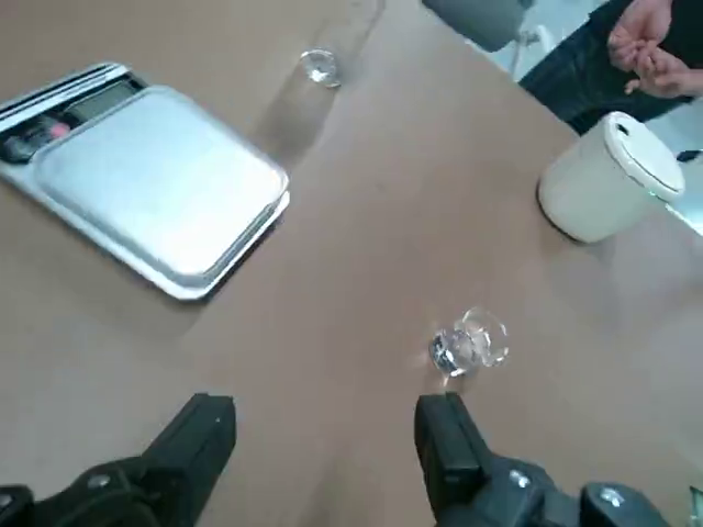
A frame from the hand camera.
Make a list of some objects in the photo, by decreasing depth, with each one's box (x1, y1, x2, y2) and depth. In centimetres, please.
- white cup with lid: [538, 112, 685, 243], 52.5 cm
- clear drinking glass: [429, 307, 509, 378], 39.9 cm
- silver digital scale: [0, 64, 290, 300], 32.6 cm

